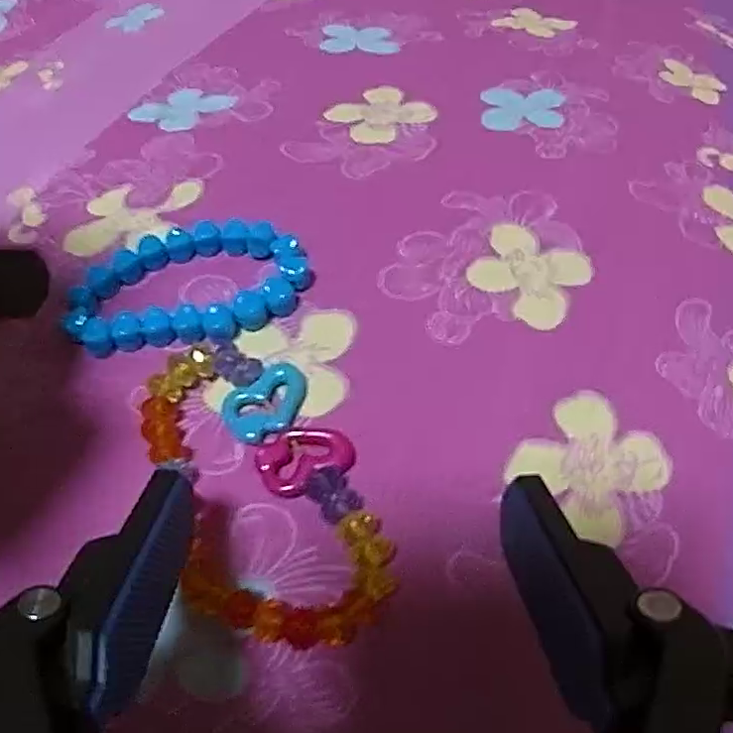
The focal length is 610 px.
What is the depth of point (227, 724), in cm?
10.5
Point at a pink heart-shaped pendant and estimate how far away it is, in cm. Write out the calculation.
Position in the image: (305, 451)
Edges: (262, 479), (345, 436)
Apparent size = sqrt((345 - 262)^2 + (479 - 436)^2) = 93 px
Actual size: about 2.2 cm
Distance from the camera = focal length * actual size / apparent size = 610 * 2.2 / 93 = 14.4 cm
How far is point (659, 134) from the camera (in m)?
0.216
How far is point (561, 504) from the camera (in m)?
0.131
